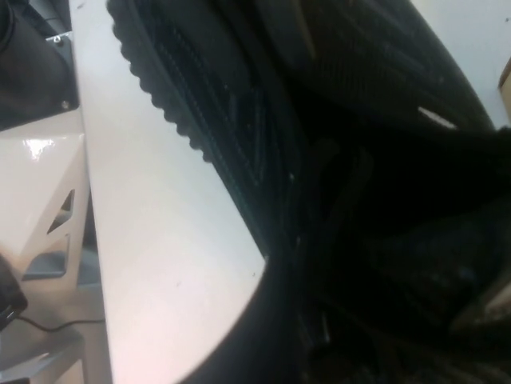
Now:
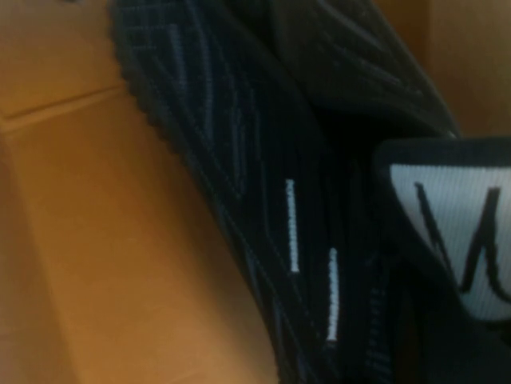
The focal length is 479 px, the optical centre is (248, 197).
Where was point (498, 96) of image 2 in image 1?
out of view
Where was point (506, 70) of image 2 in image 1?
out of view
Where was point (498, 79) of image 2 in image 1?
out of view
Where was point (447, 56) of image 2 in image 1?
out of view
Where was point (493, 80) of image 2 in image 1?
out of view
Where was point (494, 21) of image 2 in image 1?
out of view
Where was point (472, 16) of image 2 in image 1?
out of view
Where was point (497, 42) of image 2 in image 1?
out of view
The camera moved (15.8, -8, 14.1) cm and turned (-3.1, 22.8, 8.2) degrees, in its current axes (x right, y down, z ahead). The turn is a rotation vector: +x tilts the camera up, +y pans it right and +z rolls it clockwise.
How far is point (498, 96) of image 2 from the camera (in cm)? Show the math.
Same point in image 1: out of view, so can't triangulate
Depth ~ 21.4 cm
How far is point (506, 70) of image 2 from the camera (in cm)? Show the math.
Same point in image 1: out of view, so can't triangulate
Depth ~ 20.5 cm
